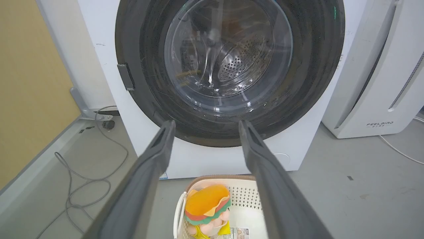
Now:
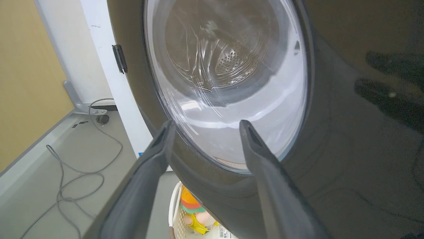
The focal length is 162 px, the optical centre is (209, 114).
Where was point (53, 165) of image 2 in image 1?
[61, 171]
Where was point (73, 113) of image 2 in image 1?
[80, 118]
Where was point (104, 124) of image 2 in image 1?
[109, 129]
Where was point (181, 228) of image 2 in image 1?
[185, 237]
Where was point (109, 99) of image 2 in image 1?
[113, 106]
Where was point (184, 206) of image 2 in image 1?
[188, 217]
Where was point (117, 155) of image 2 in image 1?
[123, 162]
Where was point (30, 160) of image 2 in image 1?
[39, 166]
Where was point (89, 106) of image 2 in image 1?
[95, 111]
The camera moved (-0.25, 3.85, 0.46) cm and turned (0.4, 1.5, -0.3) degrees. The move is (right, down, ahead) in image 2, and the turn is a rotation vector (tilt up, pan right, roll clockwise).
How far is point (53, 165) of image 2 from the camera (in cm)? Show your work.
Match in image 1: (61, 171)
Lens distortion: too large to triangulate
Depth: about 72.2 cm
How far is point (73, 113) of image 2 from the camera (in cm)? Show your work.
Match in image 1: (80, 118)
Lens distortion: small
Corrected for the turn = (80, 118) rotated by (-0.4, -1.5, 0.3) degrees = (73, 119)
Disparity in y = 119 - 113 = 6 px, too small to triangulate
Depth: about 96.0 cm
